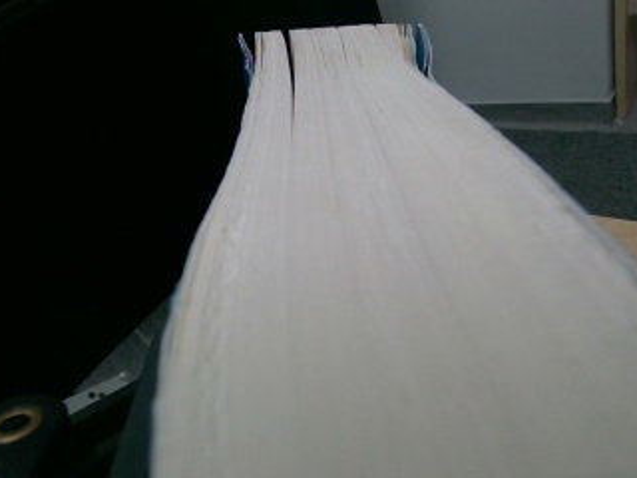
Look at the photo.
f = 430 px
Query: Which object lies further away from the lens, the spot at (616, 82) or the spot at (484, 112)?
Result: The spot at (484, 112)
Query: Is the spot at (558, 148) at a shallower depth than the spot at (602, 198)? Write 1 for yes and 0 for no.
Result: 0
Query: Order the spot at (606, 28) and the spot at (494, 90) by distance to the camera: which is closest?
Result: The spot at (606, 28)
Query: What's the z-distance of the spot at (612, 108) from the camera?
Result: 1.35 meters
Query: Please estimate how far the spot at (602, 198) lies from the spot at (494, 90).
Result: 0.55 meters
Query: Based on this photo, what's the distance between the spot at (616, 82) and the spot at (606, 28)?
Result: 0.17 meters
